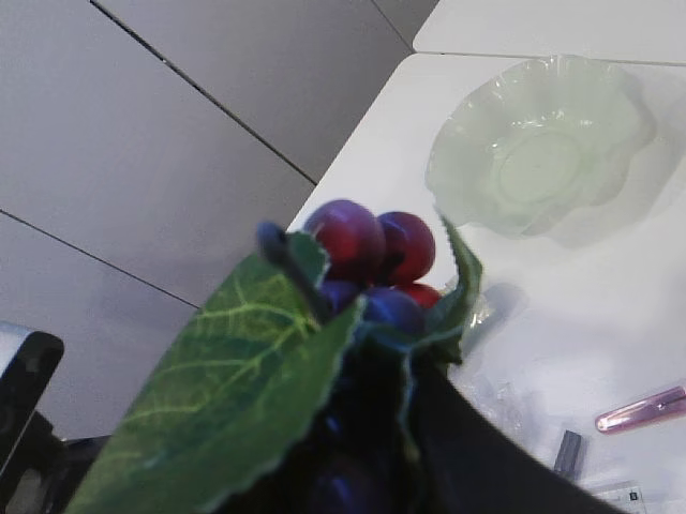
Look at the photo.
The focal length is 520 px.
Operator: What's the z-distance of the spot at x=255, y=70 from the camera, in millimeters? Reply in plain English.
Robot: The distance from the camera to the spot at x=255, y=70 is 1155 mm.
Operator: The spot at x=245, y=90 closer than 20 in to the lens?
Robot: no
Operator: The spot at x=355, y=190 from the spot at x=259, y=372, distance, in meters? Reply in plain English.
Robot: The spot at x=355, y=190 and the spot at x=259, y=372 sit about 0.72 m from each other.
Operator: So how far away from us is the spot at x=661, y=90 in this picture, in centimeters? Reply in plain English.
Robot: Looking through the camera, the spot at x=661, y=90 is about 54 cm away.
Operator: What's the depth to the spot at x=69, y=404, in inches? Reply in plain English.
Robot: The range from the camera to the spot at x=69, y=404 is 47 in.
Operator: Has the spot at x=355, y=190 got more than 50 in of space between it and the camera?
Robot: no
